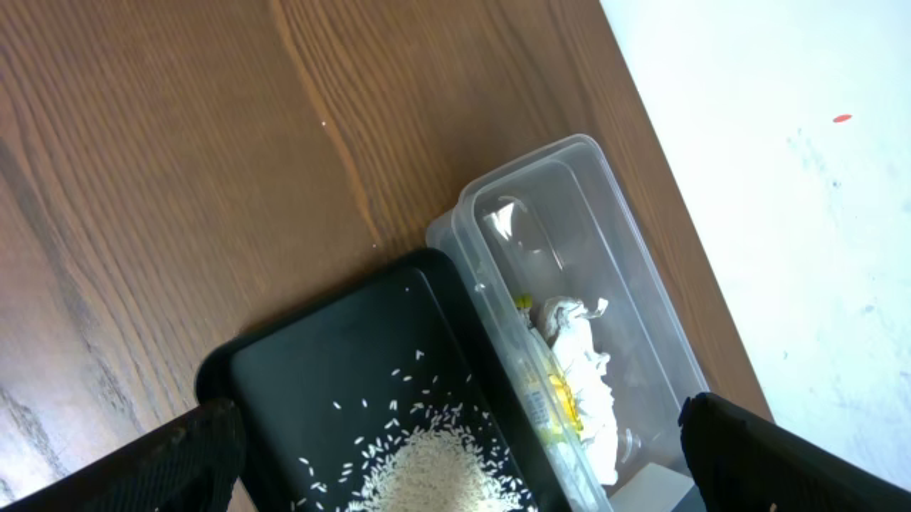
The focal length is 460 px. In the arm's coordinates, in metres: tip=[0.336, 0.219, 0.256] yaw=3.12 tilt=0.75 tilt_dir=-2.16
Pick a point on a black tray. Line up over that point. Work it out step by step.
Black tray: pixel (320, 360)
Spot straight below the gripper: (288, 354)
Error right in the picture ≈ 0.023 m
Error up in the picture ≈ -0.005 m
Picture right, in the arm's axes = (cos(yaw), sin(yaw)) = (cos(3.12), sin(3.12)) = (-1.000, 0.022)
Picture up, in the arm's axes = (-sin(yaw), cos(yaw)) = (-0.022, -1.000)
Move = error right × picture right + error up × picture up = 0.023 × (-1.000, 0.022) + (-0.005) × (-0.022, -1.000) = (-0.023, 0.006) m
Goal = tip + move = (0.336, 0.219) + (-0.023, 0.006) = (0.313, 0.225) m
Distance to move = √((-0.023)² + 0.006²) = 0.024 m
Lined up already (within 0.02 m)? 0.024 ≥ 0.02, so no
